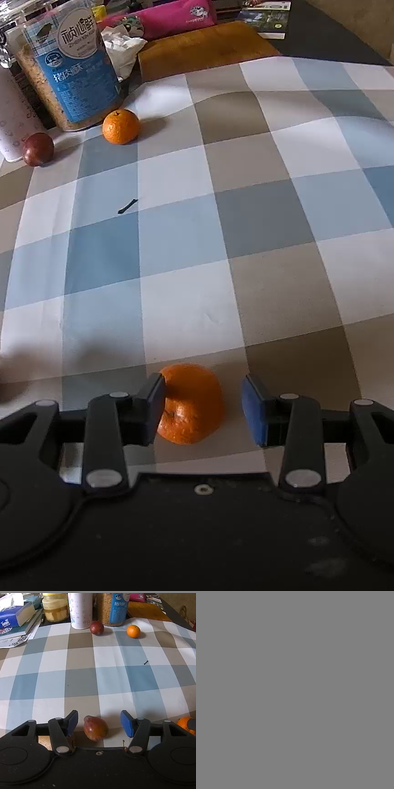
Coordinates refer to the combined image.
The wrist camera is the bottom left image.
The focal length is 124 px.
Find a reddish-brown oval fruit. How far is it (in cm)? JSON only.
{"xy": [95, 730], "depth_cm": 17.0}
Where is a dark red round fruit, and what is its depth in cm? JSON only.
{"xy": [96, 628], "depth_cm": 29.9}
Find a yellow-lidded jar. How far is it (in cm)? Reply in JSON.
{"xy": [55, 605], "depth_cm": 30.2}
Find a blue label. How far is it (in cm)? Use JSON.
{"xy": [113, 604], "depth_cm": 27.6}
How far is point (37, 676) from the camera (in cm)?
24.7
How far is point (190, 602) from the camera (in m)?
1.140
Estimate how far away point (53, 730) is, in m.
0.081
